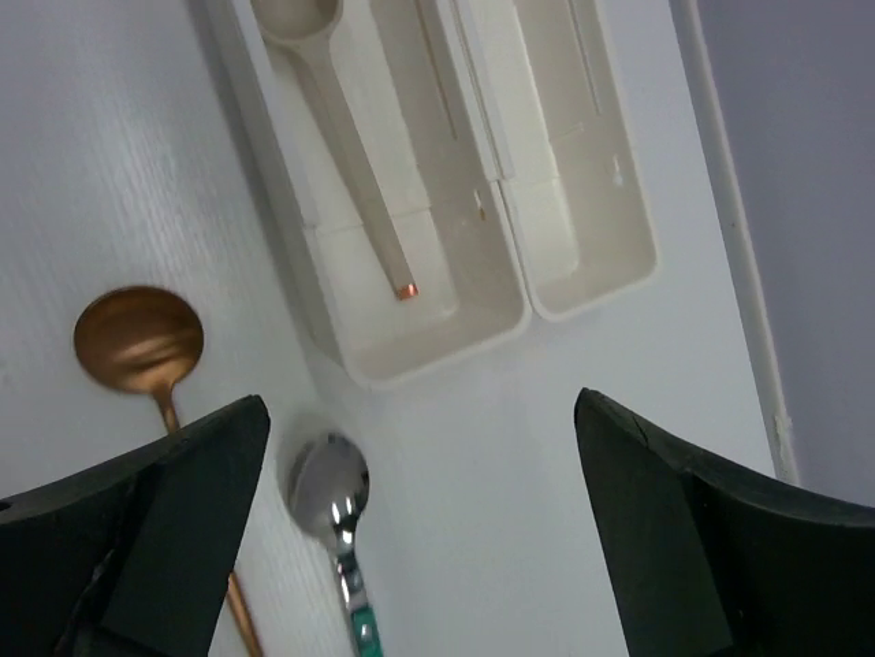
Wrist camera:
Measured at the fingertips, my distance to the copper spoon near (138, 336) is 5.2 inches.
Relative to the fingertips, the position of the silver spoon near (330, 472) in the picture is lower.
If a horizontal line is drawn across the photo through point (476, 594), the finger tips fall above it.
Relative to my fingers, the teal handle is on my left.
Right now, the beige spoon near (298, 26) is 8.2 inches from the gripper tips.
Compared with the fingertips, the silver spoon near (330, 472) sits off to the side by 1.8 inches to the left.
